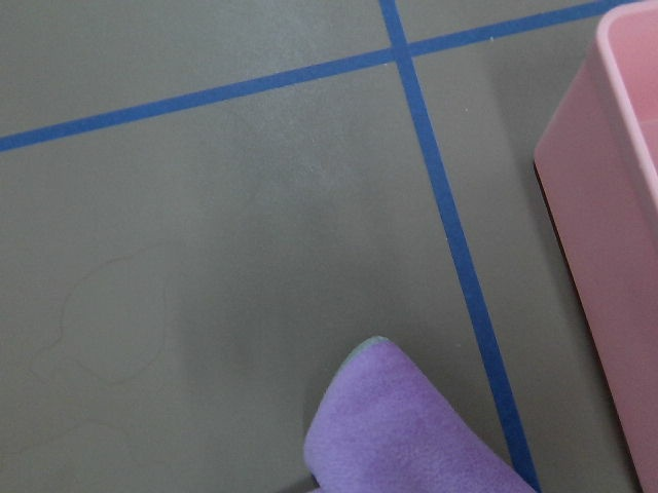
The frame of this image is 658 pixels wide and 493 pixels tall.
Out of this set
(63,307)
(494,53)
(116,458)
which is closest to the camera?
(116,458)

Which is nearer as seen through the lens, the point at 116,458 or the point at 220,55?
the point at 116,458

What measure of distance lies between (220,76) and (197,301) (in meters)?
0.143

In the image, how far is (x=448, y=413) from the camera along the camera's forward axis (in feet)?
0.728

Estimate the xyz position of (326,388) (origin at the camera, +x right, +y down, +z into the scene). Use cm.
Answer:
(-0.2, 7.6, 25.2)

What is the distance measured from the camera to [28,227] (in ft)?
0.933

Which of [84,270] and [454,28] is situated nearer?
[84,270]

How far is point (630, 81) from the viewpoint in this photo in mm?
231

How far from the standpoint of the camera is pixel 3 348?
0.879ft

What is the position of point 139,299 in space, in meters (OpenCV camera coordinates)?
(-0.108, 0.031, 0.270)

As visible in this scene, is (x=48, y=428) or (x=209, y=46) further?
(x=209, y=46)

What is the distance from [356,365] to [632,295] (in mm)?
124

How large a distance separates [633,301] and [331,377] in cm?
14.5

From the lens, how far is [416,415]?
211 millimetres

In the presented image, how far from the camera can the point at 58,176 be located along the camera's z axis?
0.956 feet

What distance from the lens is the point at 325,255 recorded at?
0.269 metres

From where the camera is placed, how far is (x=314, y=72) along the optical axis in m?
0.297

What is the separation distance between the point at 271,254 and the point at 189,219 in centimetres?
5.4

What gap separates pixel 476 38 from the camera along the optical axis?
296mm

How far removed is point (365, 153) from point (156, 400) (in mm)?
181

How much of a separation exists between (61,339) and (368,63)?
0.800 ft

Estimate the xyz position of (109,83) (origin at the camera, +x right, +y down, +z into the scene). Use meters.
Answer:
(-0.142, -0.104, 0.305)

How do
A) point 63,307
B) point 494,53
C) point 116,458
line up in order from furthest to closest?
point 494,53 > point 63,307 > point 116,458
